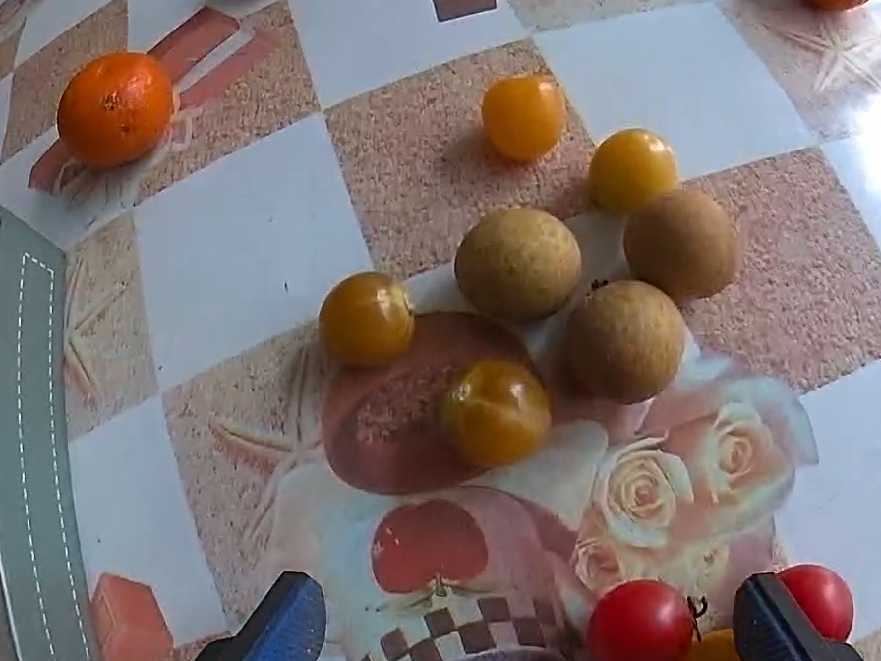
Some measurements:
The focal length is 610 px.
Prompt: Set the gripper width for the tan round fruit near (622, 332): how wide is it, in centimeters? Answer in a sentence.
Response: A gripper closing on the tan round fruit near (622, 332) needs an opening of about 2.4 cm.

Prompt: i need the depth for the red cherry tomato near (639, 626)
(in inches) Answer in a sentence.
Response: The z-distance from the camera to the red cherry tomato near (639, 626) is 4.6 in.

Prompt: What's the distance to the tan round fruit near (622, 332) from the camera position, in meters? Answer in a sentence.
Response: The z-distance from the camera to the tan round fruit near (622, 332) is 0.120 m.

